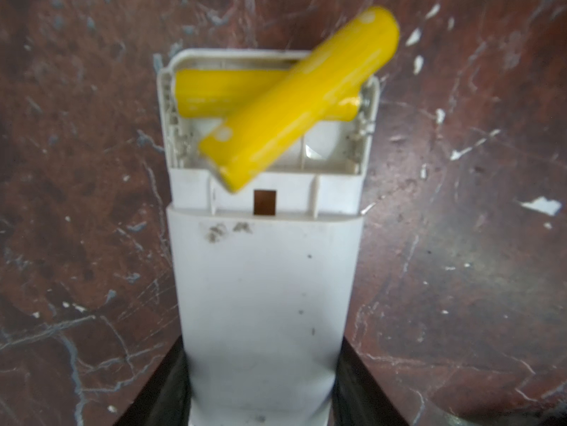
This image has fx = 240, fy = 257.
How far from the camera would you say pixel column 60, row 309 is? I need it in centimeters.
The depth is 9.1 centimeters.
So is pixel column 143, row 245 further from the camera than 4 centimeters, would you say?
yes
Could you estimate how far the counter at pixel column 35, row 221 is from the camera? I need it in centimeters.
Around 7.7 centimeters.
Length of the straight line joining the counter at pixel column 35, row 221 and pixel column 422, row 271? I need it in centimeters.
13.7 centimeters
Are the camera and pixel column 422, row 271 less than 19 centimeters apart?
yes
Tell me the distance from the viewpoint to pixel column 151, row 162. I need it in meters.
About 0.072 meters.
